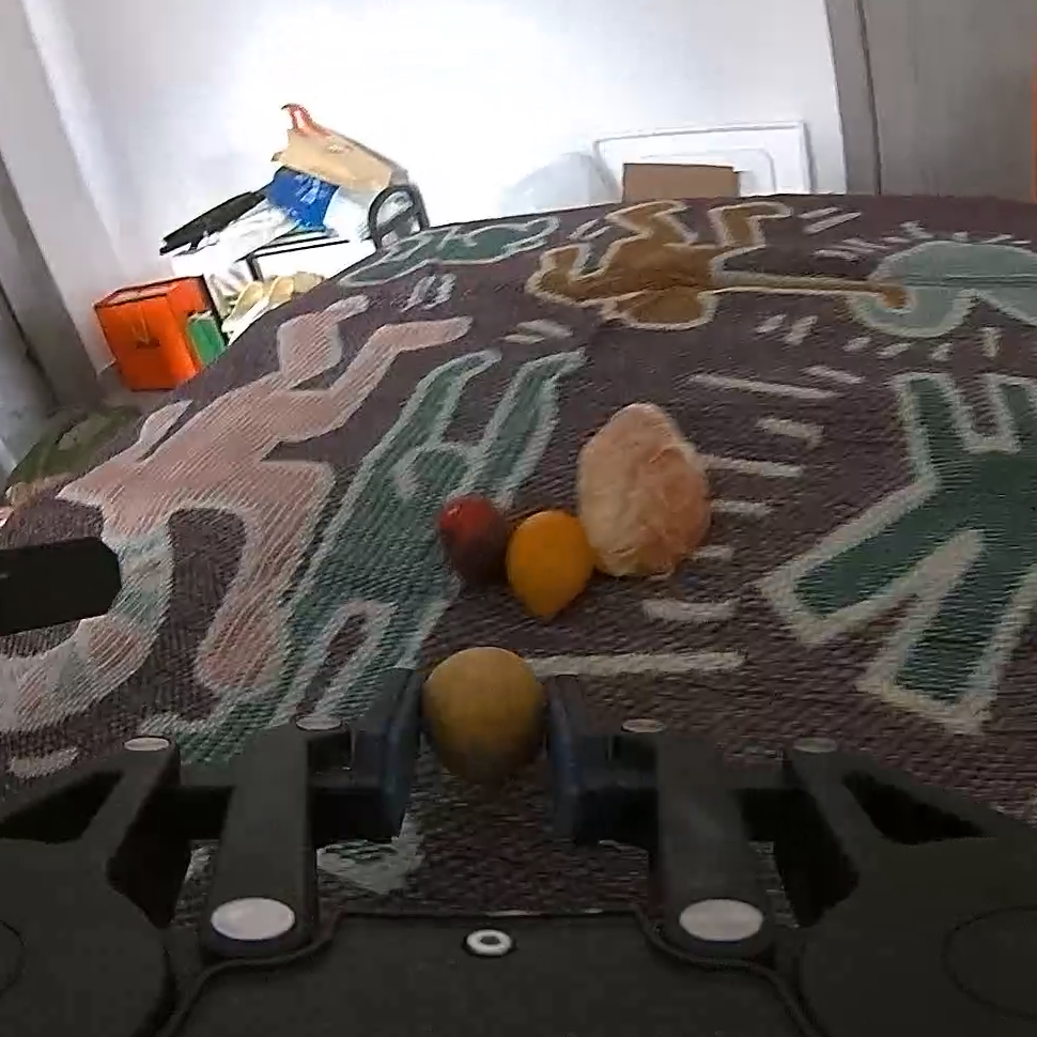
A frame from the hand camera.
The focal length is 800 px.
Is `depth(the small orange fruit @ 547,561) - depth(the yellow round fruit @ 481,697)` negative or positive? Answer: Positive
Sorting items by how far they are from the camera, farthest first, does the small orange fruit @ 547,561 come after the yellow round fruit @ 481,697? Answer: No
